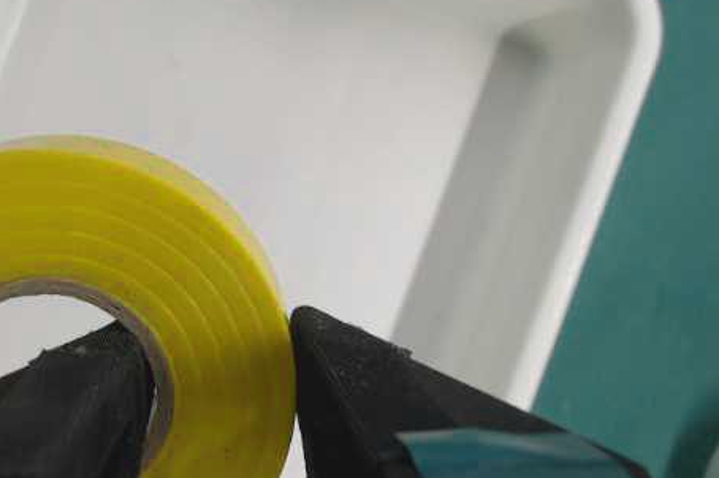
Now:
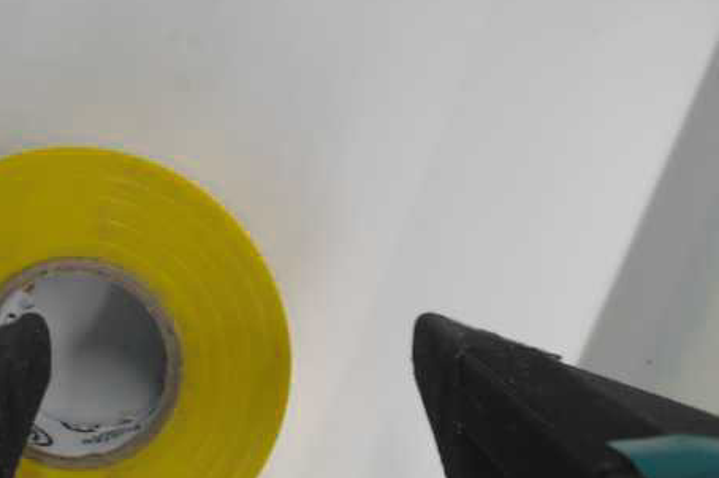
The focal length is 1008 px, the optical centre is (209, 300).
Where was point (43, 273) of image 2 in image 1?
moved
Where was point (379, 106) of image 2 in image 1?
[279, 189]
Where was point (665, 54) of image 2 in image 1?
[435, 159]
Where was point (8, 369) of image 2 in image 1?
on the gripper
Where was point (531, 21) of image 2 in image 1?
[360, 142]
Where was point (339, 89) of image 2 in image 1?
[257, 180]
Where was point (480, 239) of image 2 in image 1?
[338, 261]
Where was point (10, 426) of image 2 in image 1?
on the gripper
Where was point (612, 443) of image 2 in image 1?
on the gripper
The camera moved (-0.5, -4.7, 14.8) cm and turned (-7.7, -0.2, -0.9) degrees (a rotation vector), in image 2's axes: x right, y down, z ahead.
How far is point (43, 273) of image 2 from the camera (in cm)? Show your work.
Same point in image 1: it moved, so can't triangulate
Depth by eye ≈ 17.0 cm
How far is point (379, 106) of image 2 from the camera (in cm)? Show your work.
Same point in image 1: (279, 189)
Lens distortion: small
Corrected for the turn = (279, 189) rotated by (7.7, 0.2, 0.9) degrees = (287, 50)
Disparity in x = 287 - 379 = -92 px
Pixels from centre = 287 - 209 = 78 px
Depth = (focal length * move right - pixels from centre * move ahead) / disparity = (1008 * (-0.5) - 78 * 14.8) / (-92) = (-504 - 1154.4) / (-92) = -1658.4 / (-92) = 18.0 cm
